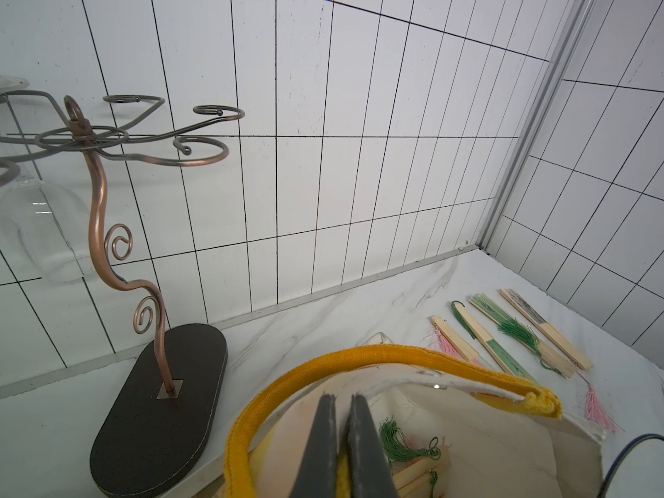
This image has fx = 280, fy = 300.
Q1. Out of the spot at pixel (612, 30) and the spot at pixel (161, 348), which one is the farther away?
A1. The spot at pixel (612, 30).

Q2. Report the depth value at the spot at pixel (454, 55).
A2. 19.7 inches.

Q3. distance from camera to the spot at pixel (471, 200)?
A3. 29.4 inches.

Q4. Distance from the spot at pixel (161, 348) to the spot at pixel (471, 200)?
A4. 29.5 inches.

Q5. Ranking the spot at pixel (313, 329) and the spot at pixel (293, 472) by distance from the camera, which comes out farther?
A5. The spot at pixel (313, 329).

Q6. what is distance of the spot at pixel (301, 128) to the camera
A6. 16.6 inches.

